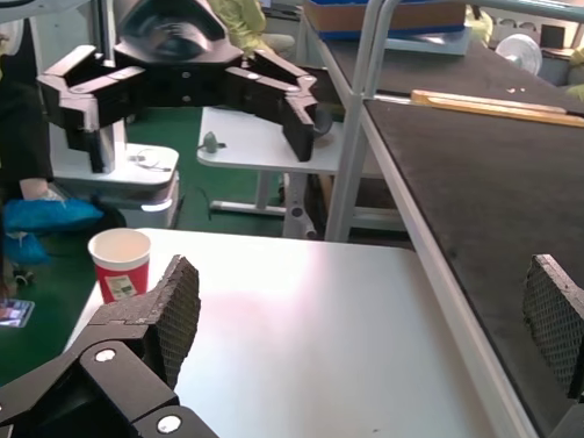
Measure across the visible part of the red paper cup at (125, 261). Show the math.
True span ~ 8.0 cm
Edges: (97, 270), (149, 254)
Apparent span = sqrt((149 - 97)**2 + (270 - 254)**2) = 54 px
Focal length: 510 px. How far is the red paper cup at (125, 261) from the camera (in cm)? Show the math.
Distance = focal length * true span / apparent span = 510 * 8.0 / 54 = 75.6 cm
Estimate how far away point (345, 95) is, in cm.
136.9
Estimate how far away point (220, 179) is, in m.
3.500
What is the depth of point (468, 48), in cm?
214.6
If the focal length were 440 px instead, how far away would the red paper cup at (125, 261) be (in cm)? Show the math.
Distance = focal length * true span / apparent span = 440 * 8.0 / 54 = 65.2 cm
